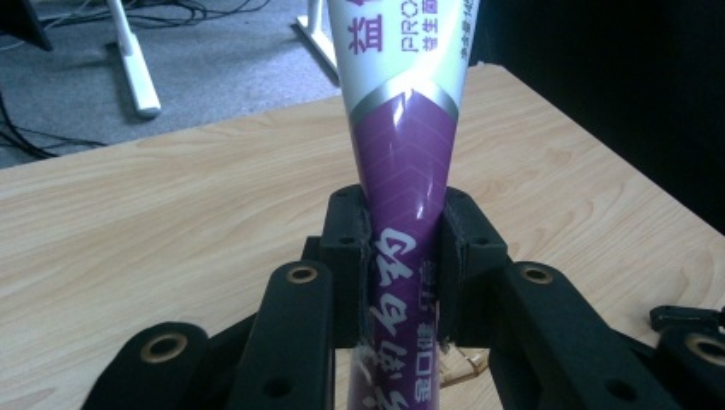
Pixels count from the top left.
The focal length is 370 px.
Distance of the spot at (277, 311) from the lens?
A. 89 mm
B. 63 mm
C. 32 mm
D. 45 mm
B.

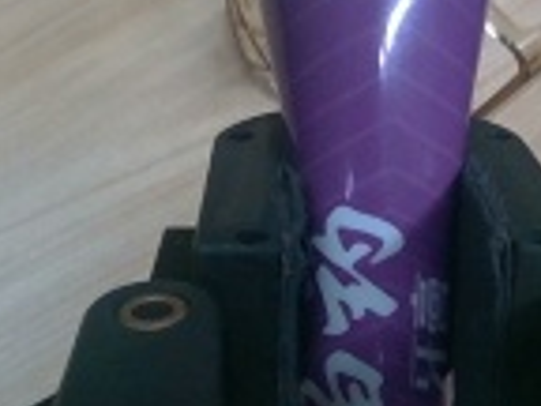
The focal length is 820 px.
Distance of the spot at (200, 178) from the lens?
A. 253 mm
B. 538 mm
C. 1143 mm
A.

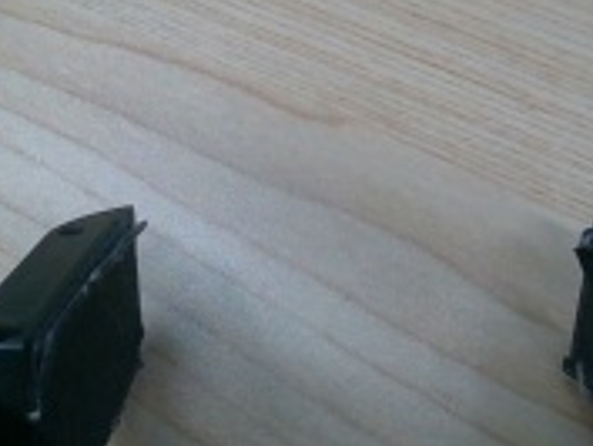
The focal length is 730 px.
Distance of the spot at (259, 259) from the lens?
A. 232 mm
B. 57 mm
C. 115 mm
C.

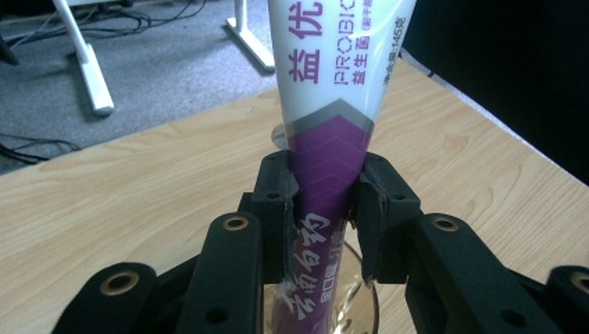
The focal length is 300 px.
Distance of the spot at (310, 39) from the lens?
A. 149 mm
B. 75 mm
B.

